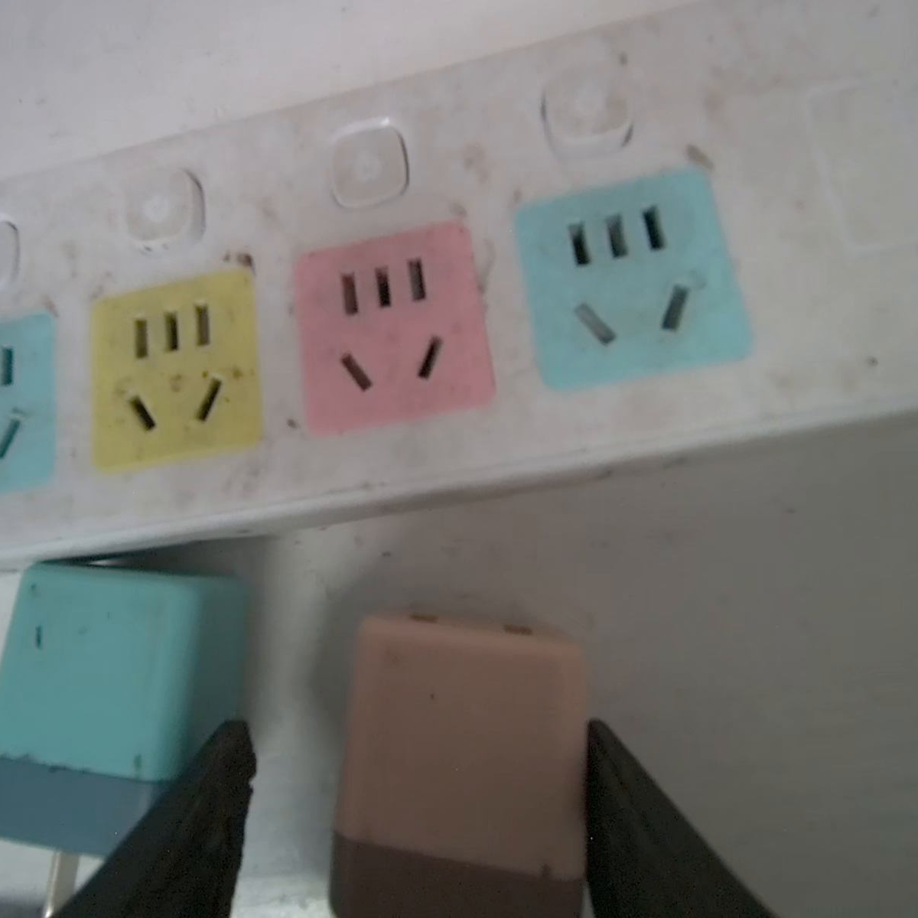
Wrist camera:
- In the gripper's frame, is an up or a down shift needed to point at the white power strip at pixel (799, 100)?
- Up.
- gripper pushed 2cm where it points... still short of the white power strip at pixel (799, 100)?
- Yes.
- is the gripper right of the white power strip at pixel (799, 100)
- No.
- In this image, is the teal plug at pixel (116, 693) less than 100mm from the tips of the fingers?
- Yes.
